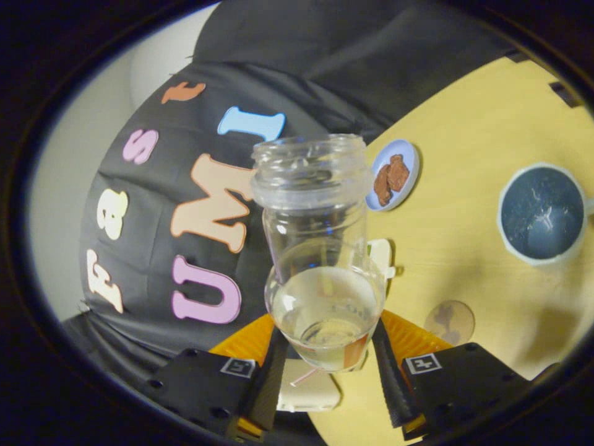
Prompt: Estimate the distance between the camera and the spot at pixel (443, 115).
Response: That's 309mm.

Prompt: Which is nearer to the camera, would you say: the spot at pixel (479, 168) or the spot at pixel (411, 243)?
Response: Looks like the spot at pixel (479, 168).

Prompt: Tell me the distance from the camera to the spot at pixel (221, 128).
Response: Depth: 718mm.

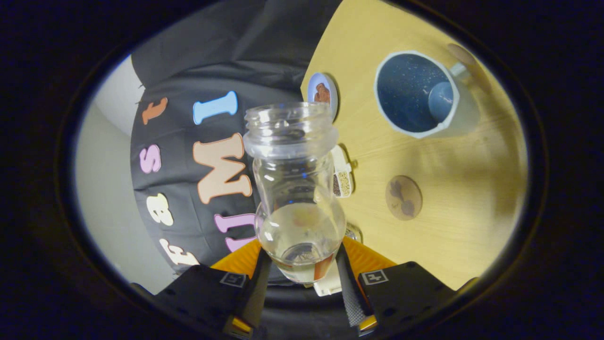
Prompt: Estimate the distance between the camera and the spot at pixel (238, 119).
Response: That's 674mm.

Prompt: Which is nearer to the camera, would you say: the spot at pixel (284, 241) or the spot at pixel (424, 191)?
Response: Looks like the spot at pixel (284, 241).

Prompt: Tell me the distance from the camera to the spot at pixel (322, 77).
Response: Depth: 350mm.

